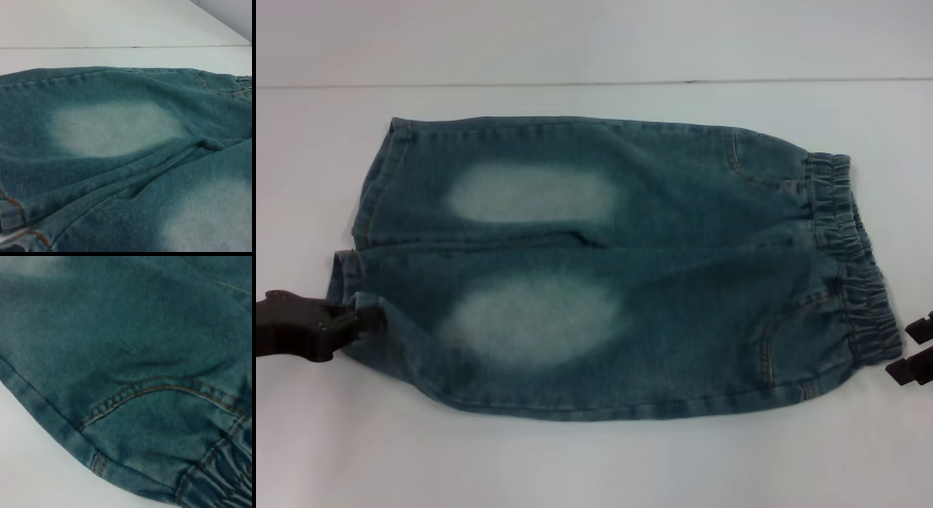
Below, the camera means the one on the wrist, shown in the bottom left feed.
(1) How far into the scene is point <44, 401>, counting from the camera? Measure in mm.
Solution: Depth: 268 mm.
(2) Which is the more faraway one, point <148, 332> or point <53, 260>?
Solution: Point <53, 260> is further.
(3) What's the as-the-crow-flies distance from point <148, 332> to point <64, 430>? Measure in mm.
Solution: They're about 95 mm apart.
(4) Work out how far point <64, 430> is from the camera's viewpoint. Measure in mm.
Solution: Around 255 mm.
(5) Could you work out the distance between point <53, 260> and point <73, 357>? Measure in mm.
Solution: They're about 95 mm apart.
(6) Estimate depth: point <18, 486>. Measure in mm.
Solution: About 252 mm from the camera.
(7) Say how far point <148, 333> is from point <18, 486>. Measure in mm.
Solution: They're about 145 mm apart.
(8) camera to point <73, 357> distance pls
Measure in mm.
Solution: The camera is 271 mm from point <73, 357>.
